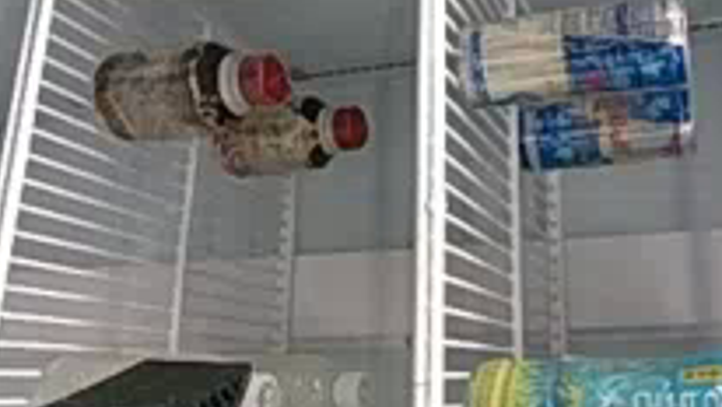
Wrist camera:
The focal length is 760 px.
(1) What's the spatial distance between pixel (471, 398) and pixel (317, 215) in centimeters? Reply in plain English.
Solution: The estimated distance from pixel (317, 215) to pixel (471, 398) is 43.3 centimeters.
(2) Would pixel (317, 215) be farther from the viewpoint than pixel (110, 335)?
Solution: Yes.
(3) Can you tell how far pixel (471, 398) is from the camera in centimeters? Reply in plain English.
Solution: The camera sees pixel (471, 398) at a depth of 40.9 centimeters.
